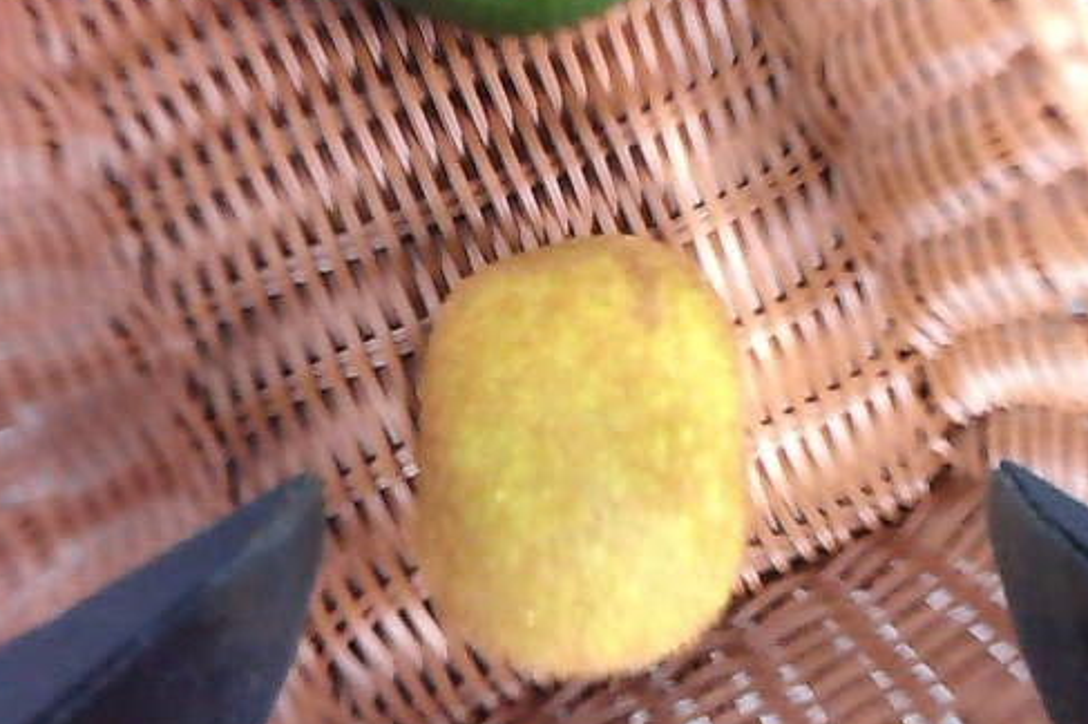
What would you say the width of the yellowish fruit is, in millimeters? No need to be exact.
Answer:
52
What is the distance between the camera and the yellowish fruit, in millimeters? No need to be exact.
Answer:
150
